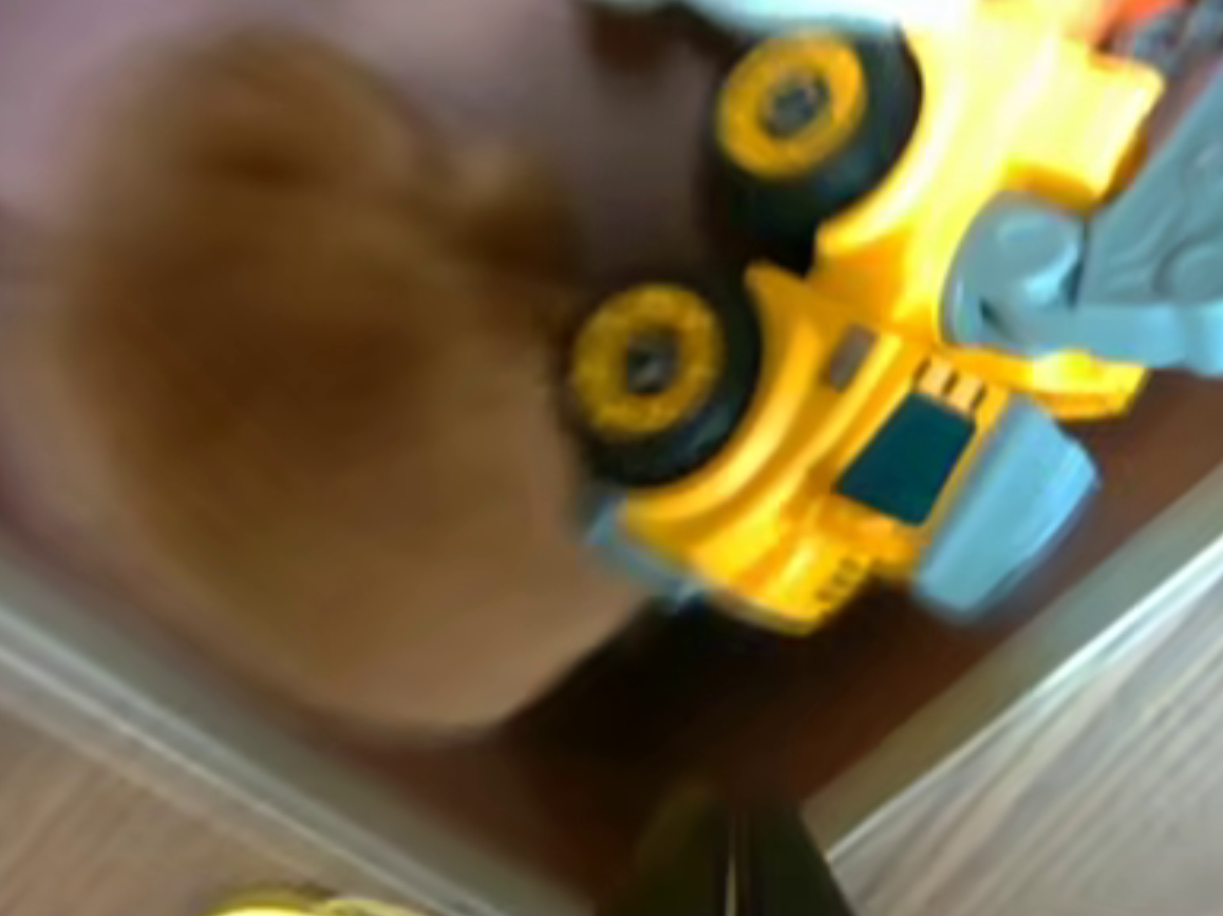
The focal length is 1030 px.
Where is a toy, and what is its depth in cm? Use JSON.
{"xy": [815, 410], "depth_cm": 14.2}
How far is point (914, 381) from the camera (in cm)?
14.2
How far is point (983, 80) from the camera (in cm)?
14.1
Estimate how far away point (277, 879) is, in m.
0.273
